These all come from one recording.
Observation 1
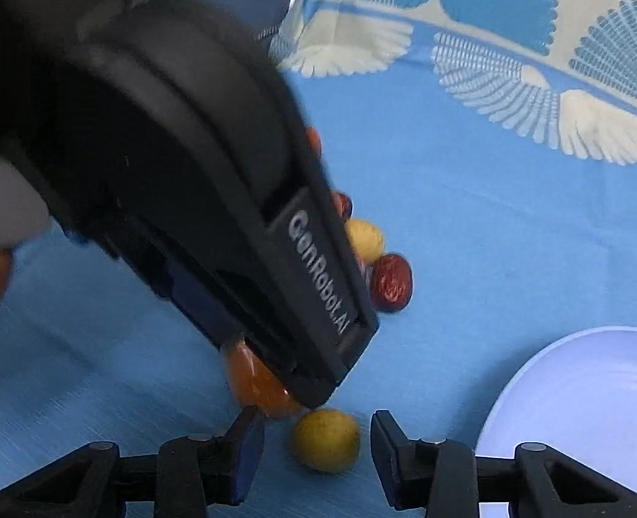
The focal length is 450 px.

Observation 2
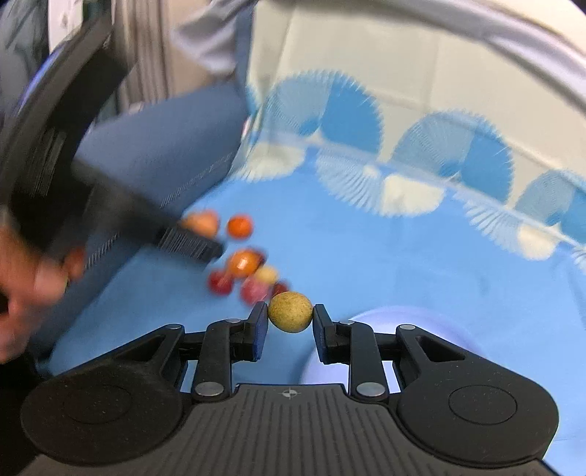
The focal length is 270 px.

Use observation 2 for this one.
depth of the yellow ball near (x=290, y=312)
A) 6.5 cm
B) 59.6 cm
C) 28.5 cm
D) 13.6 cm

D) 13.6 cm

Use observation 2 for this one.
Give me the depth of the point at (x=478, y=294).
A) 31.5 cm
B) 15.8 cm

A) 31.5 cm

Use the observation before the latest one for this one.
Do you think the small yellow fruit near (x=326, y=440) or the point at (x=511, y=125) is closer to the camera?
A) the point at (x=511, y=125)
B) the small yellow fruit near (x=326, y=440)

B) the small yellow fruit near (x=326, y=440)

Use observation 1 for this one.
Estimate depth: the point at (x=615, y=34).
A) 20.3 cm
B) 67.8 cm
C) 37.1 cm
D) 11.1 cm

C) 37.1 cm

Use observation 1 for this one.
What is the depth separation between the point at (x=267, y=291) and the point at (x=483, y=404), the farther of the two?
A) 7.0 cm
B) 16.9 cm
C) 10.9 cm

C) 10.9 cm

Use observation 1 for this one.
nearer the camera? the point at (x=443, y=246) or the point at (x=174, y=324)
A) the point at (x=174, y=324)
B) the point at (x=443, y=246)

A) the point at (x=174, y=324)

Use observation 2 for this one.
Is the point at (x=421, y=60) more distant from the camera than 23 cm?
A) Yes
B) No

A) Yes

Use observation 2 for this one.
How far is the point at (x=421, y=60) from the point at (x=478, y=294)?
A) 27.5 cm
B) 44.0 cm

B) 44.0 cm

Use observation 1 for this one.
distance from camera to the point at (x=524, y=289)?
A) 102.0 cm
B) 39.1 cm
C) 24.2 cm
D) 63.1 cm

C) 24.2 cm

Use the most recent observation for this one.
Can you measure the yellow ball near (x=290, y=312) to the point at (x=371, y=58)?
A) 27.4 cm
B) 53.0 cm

B) 53.0 cm

